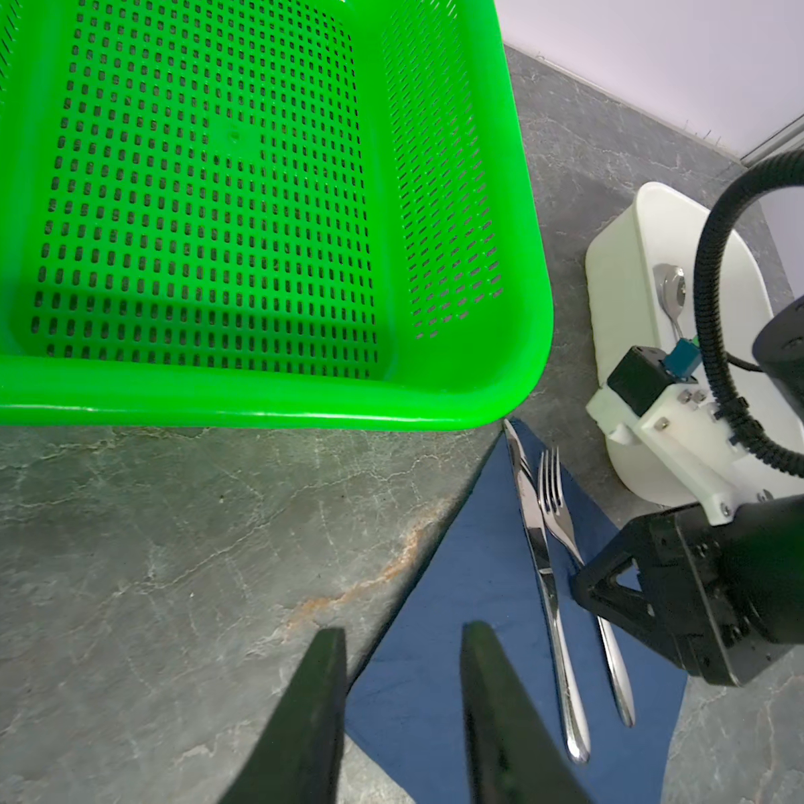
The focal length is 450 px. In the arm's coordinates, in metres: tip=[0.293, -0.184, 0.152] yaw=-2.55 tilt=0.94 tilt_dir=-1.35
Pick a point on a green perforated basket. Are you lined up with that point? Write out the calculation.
Green perforated basket: pixel (86, 210)
Going straight down, the gripper lands at: (391, 657)
Error right in the image ≈ -0.103 m
Error up in the image ≈ 0.178 m
Image right, in the arm's axes = (cos(yaw), sin(yaw)) = (cos(-2.55), sin(-2.55)) = (-0.830, -0.558)
Image up, in the arm's axes = (-sin(yaw), cos(yaw)) = (0.558, -0.830)
Move = error right × image right + error up × image up = -0.103 × (-0.830, -0.558) + 0.178 × (0.558, -0.830) = (0.185, -0.090) m
New position = tip + move = (0.293, -0.184) + (0.185, -0.090) = (0.478, -0.274) m
Length of the move = √(0.185² + (-0.090)²) = 0.206 m
Lined up (within 0.02 m)? 0.206 ≥ 0.02, so no
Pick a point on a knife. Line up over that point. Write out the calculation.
Knife: pixel (532, 517)
Going straight down, the gripper lands at: (391, 657)
Error right in the image ≈ 0.168 m
Error up in the image ≈ 0.053 m
Image right, in the arm's axes = (cos(yaw), sin(yaw)) = (cos(-2.55), sin(-2.55)) = (-0.830, -0.558)
Image up, in the arm's axes = (-sin(yaw), cos(yaw)) = (0.558, -0.830)
Move = error right × image right + error up × image up = 0.168 × (-0.830, -0.558) + 0.053 × (0.558, -0.830) = (-0.110, -0.138) m
New position = tip + move = (0.293, -0.184) + (-0.110, -0.138) = (0.183, -0.322) m
Length of the move = √((-0.110)² + (-0.138)²) = 0.176 m
Lined up before moving (within 0.02 m)? 0.176 ≥ 0.02, so no
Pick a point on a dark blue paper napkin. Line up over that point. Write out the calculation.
Dark blue paper napkin: pixel (478, 576)
Going straight down, the gripper lands at: (391, 657)
Error right in the image ≈ 0.124 m
Error up in the image ≈ 0.019 m
Image right, in the arm's axes = (cos(yaw), sin(yaw)) = (cos(-2.55), sin(-2.55)) = (-0.830, -0.558)
Image up, in the arm's axes = (-sin(yaw), cos(yaw)) = (0.558, -0.830)
Move = error right × image right + error up × image up = 0.124 × (-0.830, -0.558) + 0.019 × (0.558, -0.830) = (-0.092, -0.085) m
New position = tip + move = (0.293, -0.184) + (-0.092, -0.085) = (0.201, -0.269) m
Length of the move = √((-0.092)² + (-0.085)²) = 0.125 m
Lined up before moving (within 0.02 m)? 0.125 ≥ 0.02, so no
